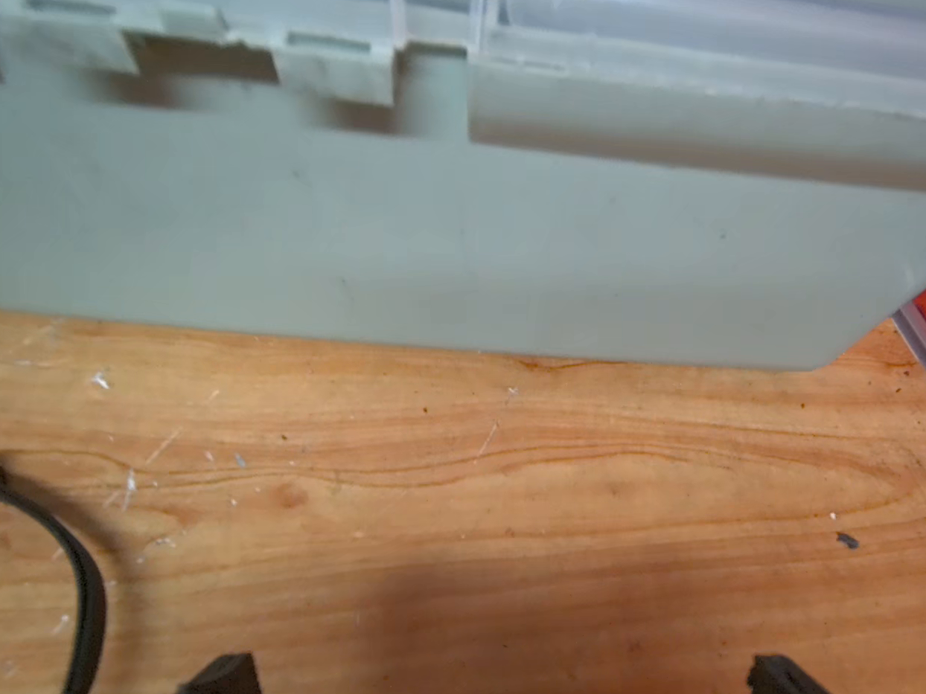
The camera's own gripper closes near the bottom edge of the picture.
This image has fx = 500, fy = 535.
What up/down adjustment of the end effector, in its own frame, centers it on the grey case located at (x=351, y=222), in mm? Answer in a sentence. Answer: In the gripper's own frame, the vertical correction needed to align with the grey case located at (x=351, y=222) is 68 mm up.
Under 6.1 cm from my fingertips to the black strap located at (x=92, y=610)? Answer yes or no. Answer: no
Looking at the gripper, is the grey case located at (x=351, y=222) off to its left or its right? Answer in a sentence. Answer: The grey case located at (x=351, y=222) lies to the gripper's left.
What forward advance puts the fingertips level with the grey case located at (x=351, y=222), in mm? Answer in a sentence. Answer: Along where the gripper points, the separation between its tips and the grey case located at (x=351, y=222) is 75 mm.
